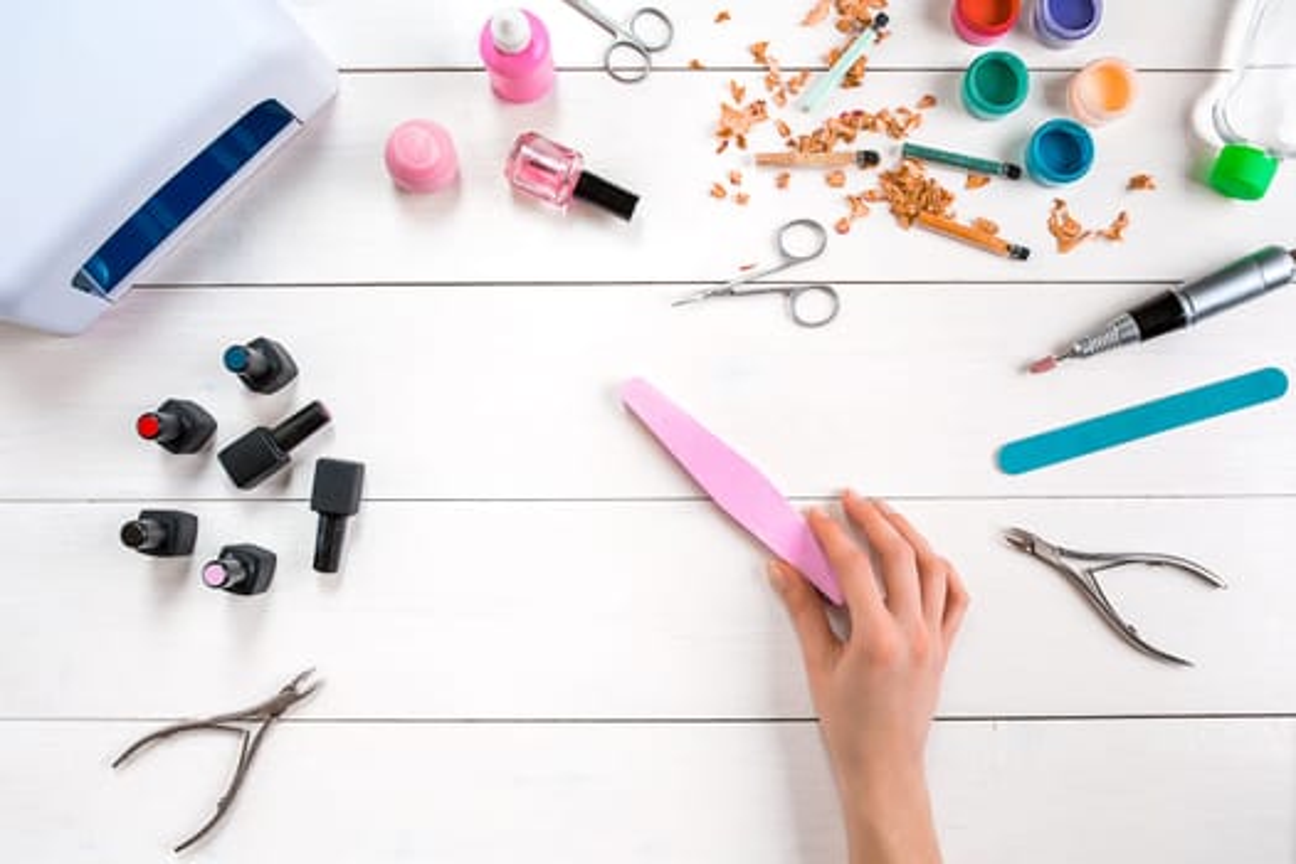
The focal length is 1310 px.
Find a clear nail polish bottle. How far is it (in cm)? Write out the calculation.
Location: (561, 176)
Endpoints: (509, 154), (633, 208)
Apparent size = sqrt((633 - 509)^2 + (208 - 154)^2) = 135 px
Physical size ≈ 7.9 cm
Depth = focal length * physical size / apparent size = 1310 * 7.9 / 135 = 76.7 cm
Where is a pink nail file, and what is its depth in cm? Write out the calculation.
Location: (734, 485)
Endpoints: (628, 381), (840, 588)
Apparent size = sqrt((840 - 628)^2 + (588 - 381)^2) = 296 px
Physical size ≈ 17.4 cm
Depth = focal length * physical size / apparent size = 1310 * 17.4 / 296 = 77.0 cm
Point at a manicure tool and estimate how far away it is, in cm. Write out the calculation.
Location: (1141, 420)
Endpoints: (1001, 462), (1284, 378)
Apparent size = sqrt((1284 - 1001)^2 + (462 - 378)^2) = 295 px
Physical size ≈ 17.6 cm
Depth = focal length * physical size / apparent size = 1310 * 17.6 / 295 = 78.2 cm
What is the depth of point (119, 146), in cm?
69.7
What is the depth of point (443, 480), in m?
0.780
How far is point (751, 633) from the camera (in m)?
0.775
